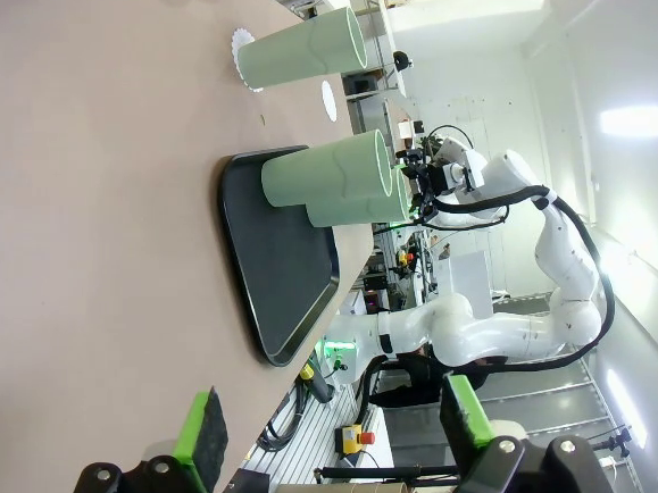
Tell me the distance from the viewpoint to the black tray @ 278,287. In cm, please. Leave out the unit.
54.1

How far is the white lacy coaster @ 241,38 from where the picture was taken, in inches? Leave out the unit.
20.3

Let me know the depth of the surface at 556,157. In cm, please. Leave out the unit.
436.7

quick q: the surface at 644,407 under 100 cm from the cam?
No

